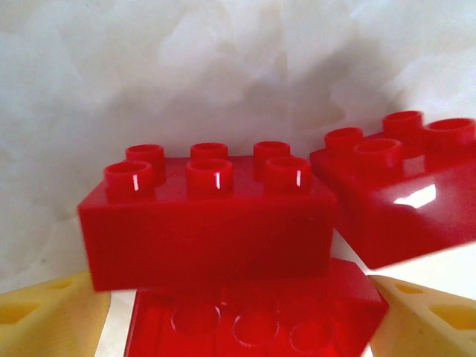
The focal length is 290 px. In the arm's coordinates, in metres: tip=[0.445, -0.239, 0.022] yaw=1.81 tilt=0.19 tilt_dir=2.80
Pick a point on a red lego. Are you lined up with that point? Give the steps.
Red lego: pixel (402, 181)
Going straight down, the gripper lands at: (235, 287)
Error right in the picture ≈ 0.029 m
Error up in the picture ≈ 0.044 m
Picture right, in the arm's axes = (cos(yaw), sin(yaw)) = (cos(1.81), sin(1.81)) = (-0.237, 0.972)
Picture up, in the arm's axes = (-sin(yaw), cos(yaw)) = (-0.972, -0.237)
Move = error right × picture right + error up × picture up = 0.029 × (-0.237, 0.972) + 0.044 × (-0.972, -0.237) = (-0.050, 0.018) m
New position = tip + move = (0.445, -0.239) + (-0.050, 0.018) = (0.395, -0.221) m
Length of the move = √((-0.050)² + 0.018²) = 0.053 m
Lined up (within 0.02 m)? 0.053 ≥ 0.02, so no
